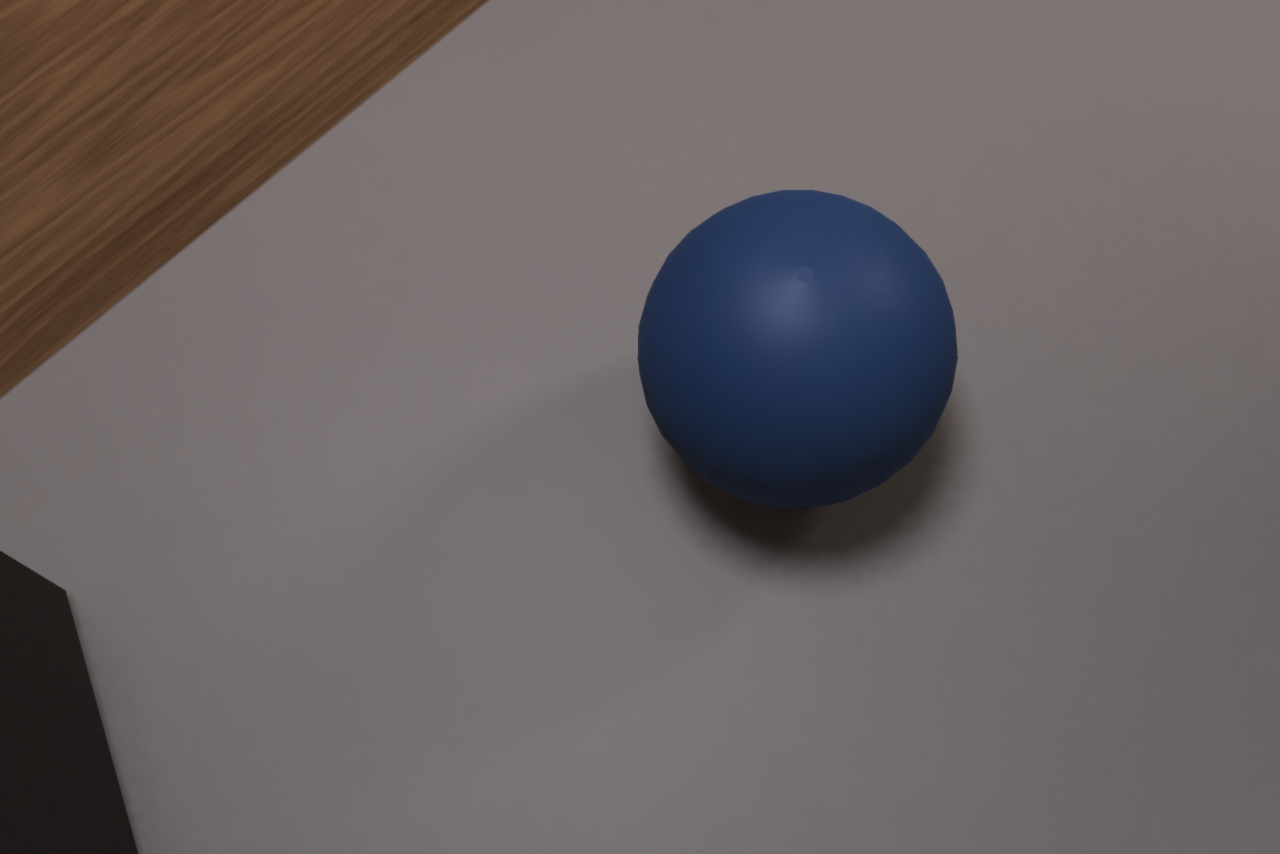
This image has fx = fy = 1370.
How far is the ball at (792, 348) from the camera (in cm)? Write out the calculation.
Actual span ~ 6.4 cm
Opposite edges: (638, 348), (956, 348)
Span in pixels = 956 - 638 = 318 px
Depth = focal length * actual span / span in pixels = 1370 * 6.4 / 318 = 27.6 cm
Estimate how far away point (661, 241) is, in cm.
33.9
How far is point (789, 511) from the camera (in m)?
0.311
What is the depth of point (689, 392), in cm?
26.8
